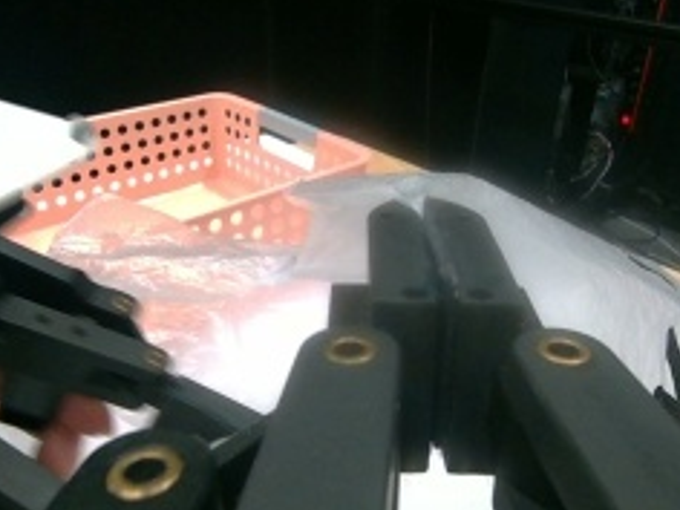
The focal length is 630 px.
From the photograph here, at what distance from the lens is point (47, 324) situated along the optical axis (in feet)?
0.598

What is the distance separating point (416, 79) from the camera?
5.043 feet

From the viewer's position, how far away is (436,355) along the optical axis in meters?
0.083

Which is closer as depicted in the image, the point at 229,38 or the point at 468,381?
the point at 468,381

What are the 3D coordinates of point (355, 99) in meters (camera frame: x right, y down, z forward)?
(0.042, -0.392, 1.562)

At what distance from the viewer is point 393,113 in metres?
1.574

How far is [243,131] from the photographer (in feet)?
1.821

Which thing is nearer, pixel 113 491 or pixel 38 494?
pixel 113 491

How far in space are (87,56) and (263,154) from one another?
81.4 centimetres

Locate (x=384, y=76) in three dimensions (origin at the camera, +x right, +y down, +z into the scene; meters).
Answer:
(0.111, -0.439, 1.520)

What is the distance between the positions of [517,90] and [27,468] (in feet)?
4.959

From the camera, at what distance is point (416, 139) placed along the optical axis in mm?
1617

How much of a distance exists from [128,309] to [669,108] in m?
1.960

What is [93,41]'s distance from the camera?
1180 mm

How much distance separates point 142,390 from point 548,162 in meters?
1.692

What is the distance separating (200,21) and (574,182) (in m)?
1.217

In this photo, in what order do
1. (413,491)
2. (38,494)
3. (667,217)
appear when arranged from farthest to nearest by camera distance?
(667,217) > (413,491) > (38,494)

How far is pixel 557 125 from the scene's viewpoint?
1.809 meters

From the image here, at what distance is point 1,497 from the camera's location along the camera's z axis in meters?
0.138

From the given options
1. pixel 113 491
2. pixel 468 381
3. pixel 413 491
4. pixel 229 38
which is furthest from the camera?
pixel 229 38

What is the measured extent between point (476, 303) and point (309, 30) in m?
1.508

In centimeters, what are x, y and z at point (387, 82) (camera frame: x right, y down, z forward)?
(11.9, -42.8, 152.9)

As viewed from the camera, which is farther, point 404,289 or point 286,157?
point 286,157
